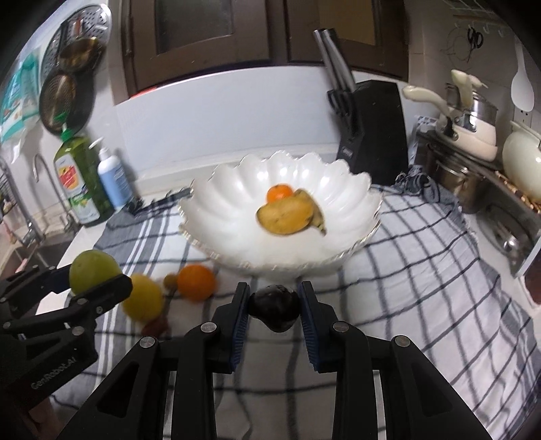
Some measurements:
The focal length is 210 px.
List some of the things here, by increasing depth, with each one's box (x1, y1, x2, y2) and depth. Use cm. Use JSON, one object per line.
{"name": "yellow lemon", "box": [122, 273, 164, 324], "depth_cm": 18.6}
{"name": "orange fruit", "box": [177, 264, 217, 301], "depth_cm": 21.7}
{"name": "orange fruit", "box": [266, 184, 294, 203], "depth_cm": 32.4}
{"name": "white scalloped bowl", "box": [179, 151, 382, 279], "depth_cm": 32.7}
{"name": "black knife block", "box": [329, 80, 408, 186], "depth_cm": 33.6}

